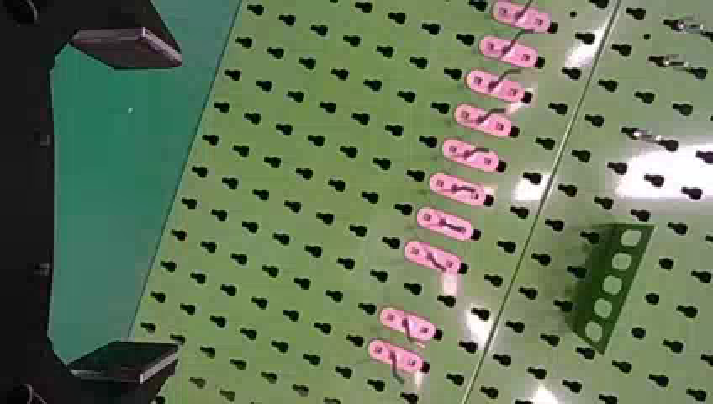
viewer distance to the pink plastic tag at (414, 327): 486 millimetres
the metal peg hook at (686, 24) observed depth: 444 millimetres
